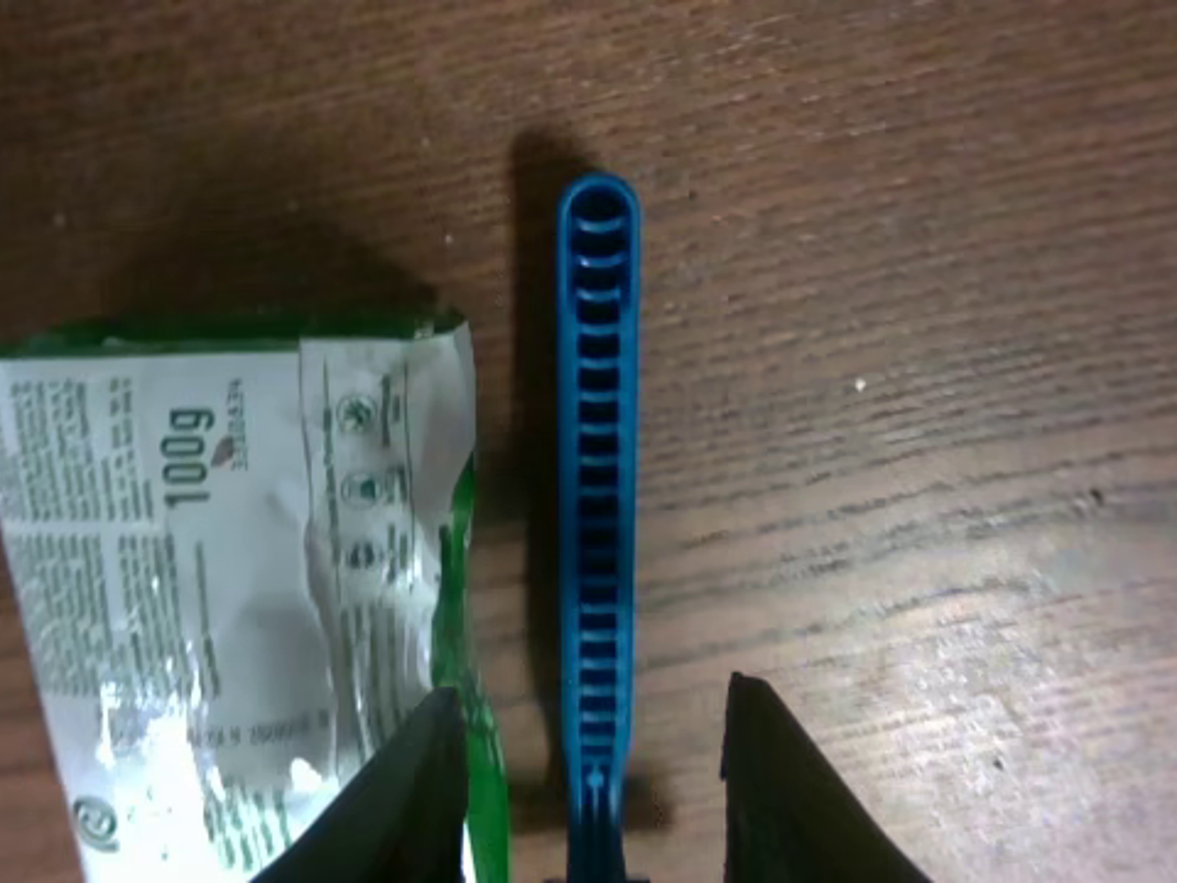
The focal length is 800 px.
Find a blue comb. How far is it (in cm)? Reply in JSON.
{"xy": [601, 212], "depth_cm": 10.4}
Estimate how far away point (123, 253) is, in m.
0.110
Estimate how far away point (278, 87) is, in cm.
10.5
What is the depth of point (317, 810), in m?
0.098
